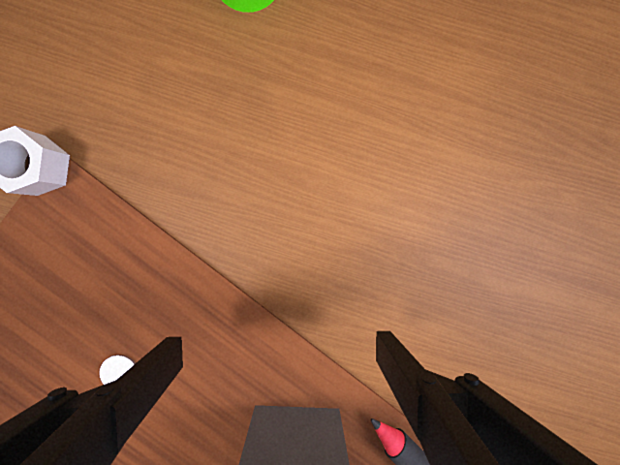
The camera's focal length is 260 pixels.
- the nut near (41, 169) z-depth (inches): 5.8
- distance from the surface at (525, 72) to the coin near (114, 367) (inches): 12.6
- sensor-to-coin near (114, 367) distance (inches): 6.5
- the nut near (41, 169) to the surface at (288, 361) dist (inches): 7.2
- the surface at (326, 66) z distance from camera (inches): 6.5
